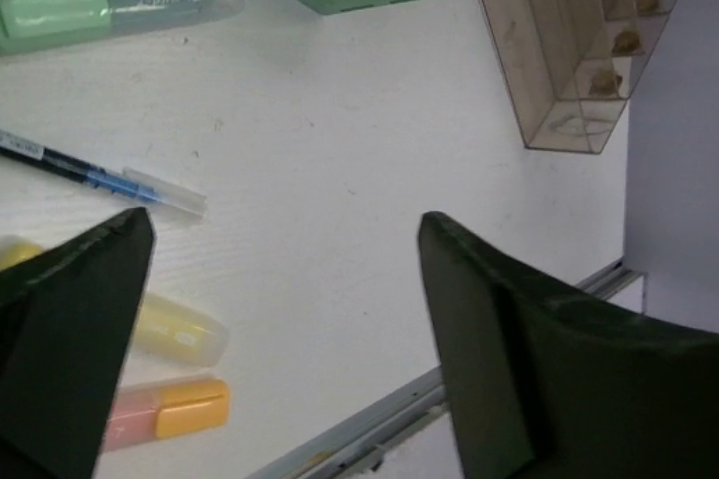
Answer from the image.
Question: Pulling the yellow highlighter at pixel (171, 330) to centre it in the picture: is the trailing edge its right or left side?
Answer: left

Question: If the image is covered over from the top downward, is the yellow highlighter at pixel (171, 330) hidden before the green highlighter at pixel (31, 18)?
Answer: no

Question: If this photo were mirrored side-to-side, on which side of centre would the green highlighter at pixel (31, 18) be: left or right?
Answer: right

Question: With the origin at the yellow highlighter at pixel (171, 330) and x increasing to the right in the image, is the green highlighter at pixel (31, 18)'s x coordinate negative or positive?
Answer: negative

